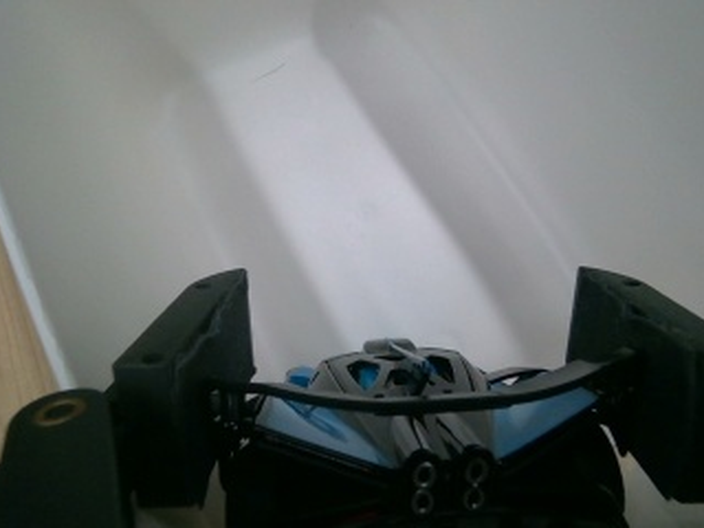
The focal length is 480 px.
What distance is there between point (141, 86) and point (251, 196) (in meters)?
0.094

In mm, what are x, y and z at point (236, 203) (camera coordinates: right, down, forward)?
(-59, -31, 247)

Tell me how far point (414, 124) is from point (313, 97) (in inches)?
2.30

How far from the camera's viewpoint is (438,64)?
0.897 ft

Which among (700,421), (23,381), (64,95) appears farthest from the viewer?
(64,95)

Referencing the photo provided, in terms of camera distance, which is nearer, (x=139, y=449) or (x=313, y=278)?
(x=139, y=449)

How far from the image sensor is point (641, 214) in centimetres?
24.7

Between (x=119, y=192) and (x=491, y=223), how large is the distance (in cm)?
19.1

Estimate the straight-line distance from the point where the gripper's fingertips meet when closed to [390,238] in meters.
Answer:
0.131

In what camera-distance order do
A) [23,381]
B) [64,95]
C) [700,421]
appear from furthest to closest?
[64,95], [23,381], [700,421]

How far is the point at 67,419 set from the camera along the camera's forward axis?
0.062m

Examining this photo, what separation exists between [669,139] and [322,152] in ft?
0.643

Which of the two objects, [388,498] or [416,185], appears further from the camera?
[416,185]

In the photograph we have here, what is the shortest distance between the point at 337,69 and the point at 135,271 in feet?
0.510

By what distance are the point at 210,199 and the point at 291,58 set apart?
98mm

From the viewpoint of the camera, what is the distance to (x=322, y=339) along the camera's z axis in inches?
8.84

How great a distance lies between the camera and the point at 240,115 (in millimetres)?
264

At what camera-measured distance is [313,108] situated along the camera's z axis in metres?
0.266

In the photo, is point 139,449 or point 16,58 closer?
point 139,449

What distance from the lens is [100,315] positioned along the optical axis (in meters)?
0.227

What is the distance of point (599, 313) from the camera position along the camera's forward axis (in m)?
0.091

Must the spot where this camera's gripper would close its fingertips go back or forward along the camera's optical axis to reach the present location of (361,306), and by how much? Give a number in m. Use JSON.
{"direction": "forward", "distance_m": 0.118}

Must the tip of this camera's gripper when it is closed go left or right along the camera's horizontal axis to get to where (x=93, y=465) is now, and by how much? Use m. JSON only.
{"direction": "left", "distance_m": 0.042}

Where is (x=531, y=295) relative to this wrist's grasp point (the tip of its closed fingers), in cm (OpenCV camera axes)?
(7.5, 0.9, 12.0)

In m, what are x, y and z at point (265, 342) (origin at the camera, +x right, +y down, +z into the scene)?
(-0.040, 0.036, 0.224)

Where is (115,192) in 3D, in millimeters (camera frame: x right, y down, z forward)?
(-121, -37, 248)

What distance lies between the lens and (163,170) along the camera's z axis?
25.2cm
